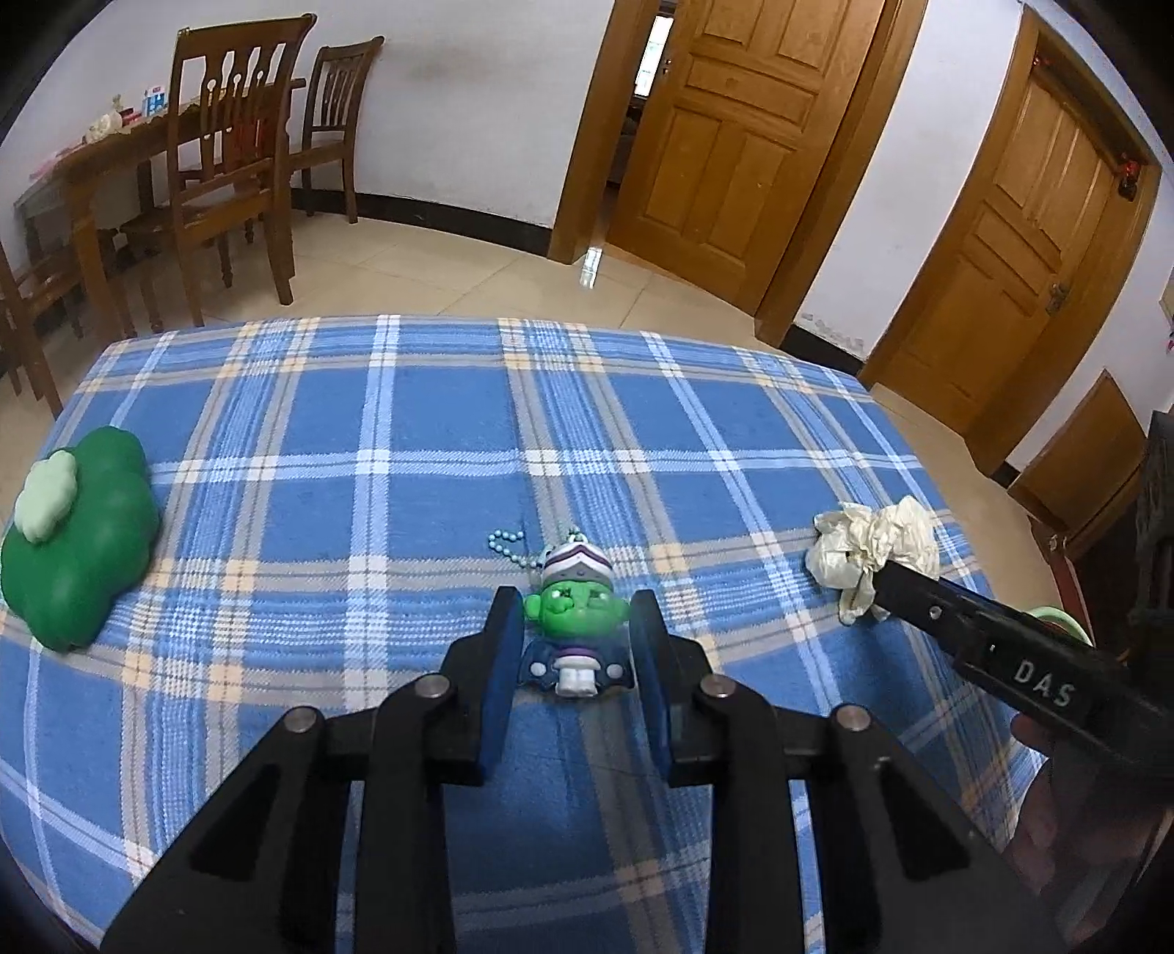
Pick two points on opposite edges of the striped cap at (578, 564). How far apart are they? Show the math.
Real size ~ 1.9 cm
Edges: (543, 564), (610, 564)
Size in pixels = 610 - 543 = 67 px
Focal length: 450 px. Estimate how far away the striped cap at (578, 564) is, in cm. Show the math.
Distance from the camera = focal length * real size / size in pixels = 450 * 1.9 / 67 = 12.8 cm
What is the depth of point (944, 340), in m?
1.45
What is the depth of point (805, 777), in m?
0.06
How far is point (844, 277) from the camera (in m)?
1.31
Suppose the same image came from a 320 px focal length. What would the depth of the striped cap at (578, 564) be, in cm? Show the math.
Distance from the camera = focal length * real size / size in pixels = 320 * 1.9 / 67 = 9.1 cm
